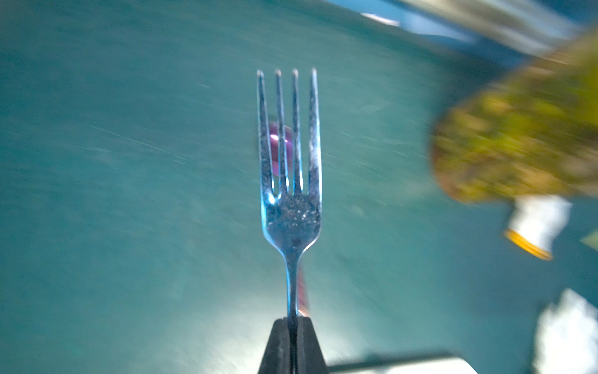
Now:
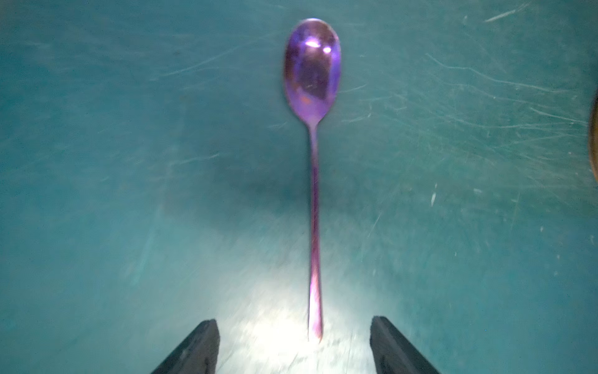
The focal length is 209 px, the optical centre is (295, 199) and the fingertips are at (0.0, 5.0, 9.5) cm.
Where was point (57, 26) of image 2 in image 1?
[111, 136]
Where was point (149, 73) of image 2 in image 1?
[175, 158]
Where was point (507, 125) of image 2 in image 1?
[389, 164]
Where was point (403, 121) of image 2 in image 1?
[334, 168]
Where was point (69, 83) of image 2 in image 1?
[121, 171]
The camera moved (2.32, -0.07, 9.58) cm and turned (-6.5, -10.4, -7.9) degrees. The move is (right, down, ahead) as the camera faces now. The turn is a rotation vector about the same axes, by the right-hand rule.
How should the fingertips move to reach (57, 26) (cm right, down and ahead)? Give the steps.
Same point in image 1: (111, 136)
Lens distortion: small
Corrected for the turn = (111, 136) rotated by (6.5, 10.4, 7.9) degrees = (174, 98)
Shift in x = 174 - 57 = 117 px
Pixels from centre = 174 - 295 = -121 px
Depth = (focal length * move right - pixels from centre * move ahead) / shift = (209 * 2.32 - (-121) * 9.58) / 117 = (484.88 - (-1159.18)) / 117 = 1644.06 / 117 = 14.1 cm
Right of the camera: about -15.9 cm
Down from the camera: about -11.0 cm
Offset = (right, down, depth) - fingertips = (-15.9, -11.0, 14.1) - (0.0, 5.0, 9.5) = (-15.9, -16.0, 4.6) cm
If I closed now, would that point be between the fingertips? no
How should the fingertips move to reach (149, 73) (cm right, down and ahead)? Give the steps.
Same point in image 1: (175, 158)
Lens distortion: small
Corrected for the turn = (175, 158) rotated by (6.5, 10.4, 7.9) degrees = (226, 124)
Shift in x = 226 - 149 = 77 px
Pixels from centre = 226 - 295 = -69 px
Depth = (focal length * move right - pixels from centre * move ahead) / shift = (209 * 2.32 - (-69) * 9.58) / 77 = (484.88 - (-661.02)) / 77 = 1145.9 / 77 = 14.9 cm
Right of the camera: about -10.4 cm
Down from the camera: about -8.4 cm
Offset = (right, down, depth) - fingertips = (-10.4, -8.4, 14.9) - (0.0, 5.0, 9.5) = (-10.4, -13.4, 5.4) cm
If I closed now, would that point be between the fingertips? no
